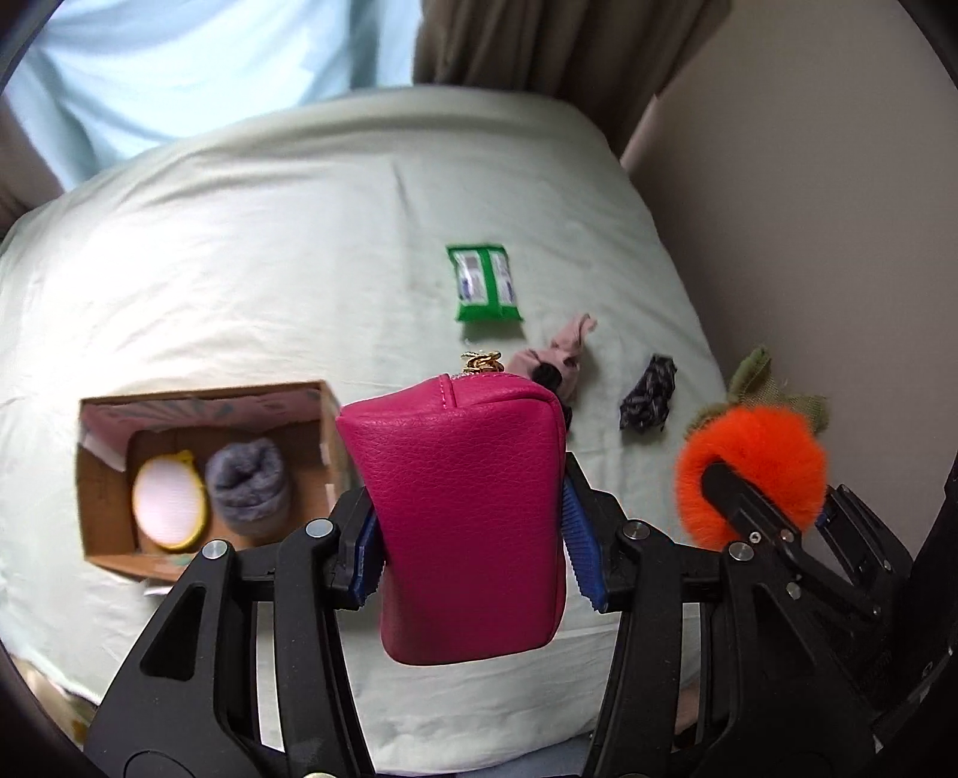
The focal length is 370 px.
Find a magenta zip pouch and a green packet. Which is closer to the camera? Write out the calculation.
Magenta zip pouch: pixel (467, 509), depth ≈ 8.3 cm
Green packet: pixel (484, 285), depth ≈ 41.0 cm
Depths: 8.3 < 41.0
Answer: magenta zip pouch
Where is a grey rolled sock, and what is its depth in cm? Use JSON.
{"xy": [249, 491], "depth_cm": 25.9}
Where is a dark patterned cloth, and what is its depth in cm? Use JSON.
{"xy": [650, 395], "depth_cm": 38.4}
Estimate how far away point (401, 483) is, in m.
0.080
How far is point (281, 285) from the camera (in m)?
0.397
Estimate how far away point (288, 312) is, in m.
0.387
